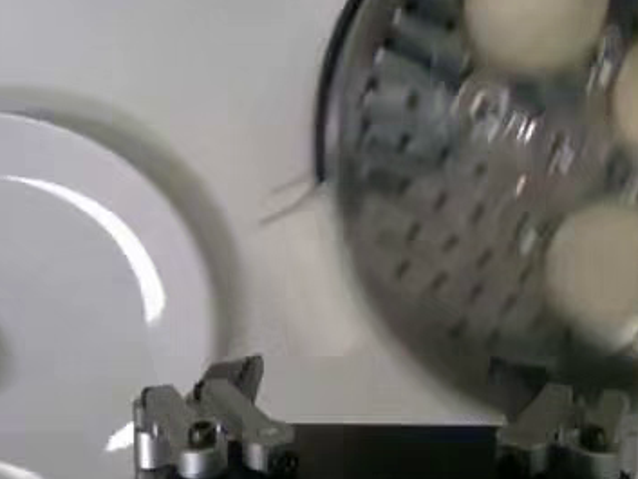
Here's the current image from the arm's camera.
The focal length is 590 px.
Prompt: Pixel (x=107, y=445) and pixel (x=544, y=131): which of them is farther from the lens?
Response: It's pixel (x=107, y=445).

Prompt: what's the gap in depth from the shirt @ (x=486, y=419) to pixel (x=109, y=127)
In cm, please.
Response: I'd need a view that shows the shirt, and this one doesn't.

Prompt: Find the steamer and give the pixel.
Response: (x=347, y=129)

